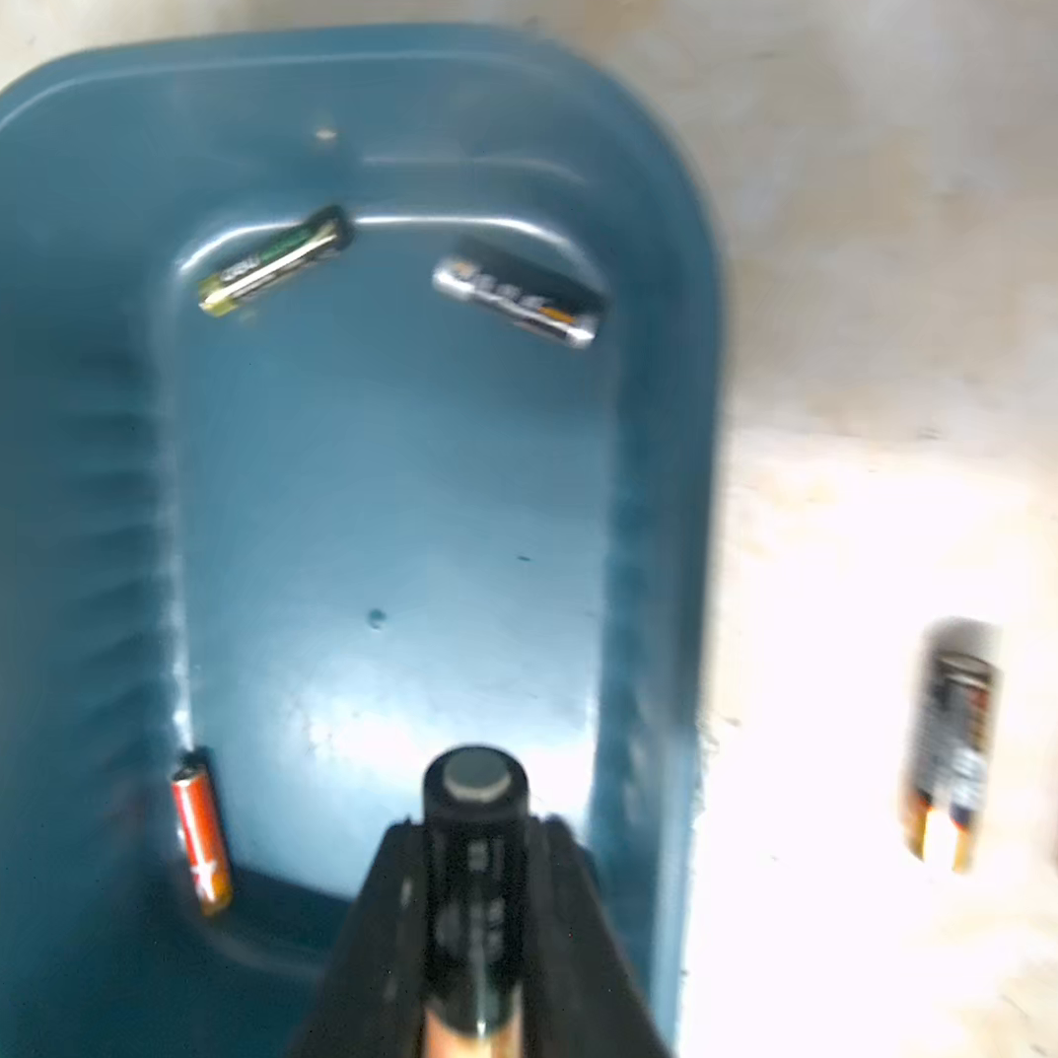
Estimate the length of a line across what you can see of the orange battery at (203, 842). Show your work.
Actual size ≈ 4.5 cm
Edges: (187, 759), (217, 912)
Size in pixels = √((217 − 187)² + (912 − 759)²) = 156 px
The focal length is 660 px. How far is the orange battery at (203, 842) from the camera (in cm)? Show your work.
Distance from the camera = focal length × actual size / size in pixels = 660 × 4.5 / 156 = 19.0 cm
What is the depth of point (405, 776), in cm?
19.7
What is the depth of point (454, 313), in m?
0.18
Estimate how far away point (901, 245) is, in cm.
16.1
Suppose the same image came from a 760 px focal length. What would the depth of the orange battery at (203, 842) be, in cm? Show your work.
Distance from the camera = focal length × actual size / size in pixels = 760 × 4.5 / 156 = 21.9 cm
